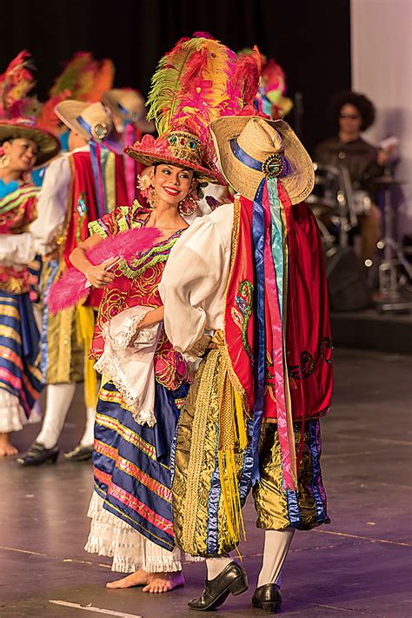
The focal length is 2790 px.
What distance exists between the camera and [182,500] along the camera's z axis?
300 inches

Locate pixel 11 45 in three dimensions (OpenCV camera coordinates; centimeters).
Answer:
(-161, -218, 2306)

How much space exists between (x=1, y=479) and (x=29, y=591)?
136 inches

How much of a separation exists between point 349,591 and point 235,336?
1136 millimetres

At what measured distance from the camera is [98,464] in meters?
8.52

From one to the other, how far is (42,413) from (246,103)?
23.6 ft

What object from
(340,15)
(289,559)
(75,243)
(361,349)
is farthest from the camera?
(340,15)

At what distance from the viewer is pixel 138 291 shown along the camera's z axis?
8457 millimetres

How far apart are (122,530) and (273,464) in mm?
926

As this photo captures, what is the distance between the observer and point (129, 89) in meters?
14.4

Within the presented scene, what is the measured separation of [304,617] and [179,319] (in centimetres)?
90

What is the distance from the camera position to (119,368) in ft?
27.4

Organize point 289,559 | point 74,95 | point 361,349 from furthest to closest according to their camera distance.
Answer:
point 361,349 > point 74,95 > point 289,559

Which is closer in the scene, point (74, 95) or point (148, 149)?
point (148, 149)

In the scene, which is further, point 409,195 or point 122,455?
point 409,195

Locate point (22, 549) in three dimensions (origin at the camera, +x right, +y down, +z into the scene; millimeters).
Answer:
(-615, 805, 9338)

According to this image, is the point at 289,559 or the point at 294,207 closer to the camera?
the point at 294,207

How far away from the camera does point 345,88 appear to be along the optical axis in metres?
25.8

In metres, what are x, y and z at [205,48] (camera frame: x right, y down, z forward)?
(0.00, -0.81, 8.63)

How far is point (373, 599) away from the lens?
8012mm

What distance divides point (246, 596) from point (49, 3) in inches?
617

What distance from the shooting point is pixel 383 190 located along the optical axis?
74.9ft

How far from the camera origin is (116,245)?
328 inches
